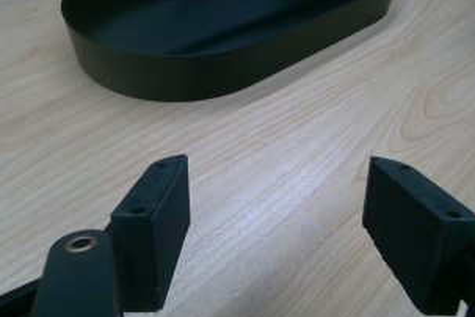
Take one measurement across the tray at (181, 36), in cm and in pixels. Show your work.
True size: about 19.2 cm
Edge pixels: (71, 36), (345, 36)
Apparent size = 345 - 71 = 274 px
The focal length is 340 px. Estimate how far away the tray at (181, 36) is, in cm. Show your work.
Depth = focal length * true size / apparent size = 340 * 19.2 / 274 = 23.8 cm
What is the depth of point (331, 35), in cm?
25.1
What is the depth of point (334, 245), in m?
0.146
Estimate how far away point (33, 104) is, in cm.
19.8
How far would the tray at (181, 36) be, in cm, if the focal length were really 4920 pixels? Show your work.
Depth = focal length * true size / apparent size = 4920 * 19.2 / 274 = 344.8 cm
